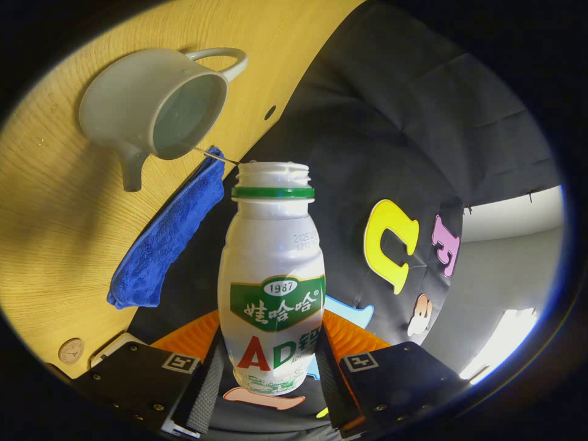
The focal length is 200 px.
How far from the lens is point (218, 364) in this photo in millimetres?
72

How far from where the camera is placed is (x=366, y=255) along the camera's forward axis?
552 millimetres

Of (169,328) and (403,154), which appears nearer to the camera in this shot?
(169,328)

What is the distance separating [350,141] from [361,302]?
0.593 m

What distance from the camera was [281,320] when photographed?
74mm

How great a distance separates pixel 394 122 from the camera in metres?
0.623

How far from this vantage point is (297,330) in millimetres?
81

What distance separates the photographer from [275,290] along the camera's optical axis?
0.072m

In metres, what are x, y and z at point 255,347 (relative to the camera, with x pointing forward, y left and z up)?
(0.078, 0.017, -0.073)

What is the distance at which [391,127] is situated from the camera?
0.624 m

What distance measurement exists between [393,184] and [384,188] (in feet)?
0.178

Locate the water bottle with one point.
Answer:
(271, 275)

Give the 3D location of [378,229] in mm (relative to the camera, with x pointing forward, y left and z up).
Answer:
(591, -276, -31)

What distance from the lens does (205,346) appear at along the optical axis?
0.241 feet

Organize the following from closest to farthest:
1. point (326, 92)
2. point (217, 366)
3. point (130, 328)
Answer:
point (217, 366)
point (130, 328)
point (326, 92)

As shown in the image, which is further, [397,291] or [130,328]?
[397,291]

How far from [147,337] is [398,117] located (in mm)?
1200

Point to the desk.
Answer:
(54, 233)

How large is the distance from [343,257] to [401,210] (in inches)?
13.61

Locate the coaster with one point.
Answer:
[71, 351]

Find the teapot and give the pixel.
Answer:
(155, 110)
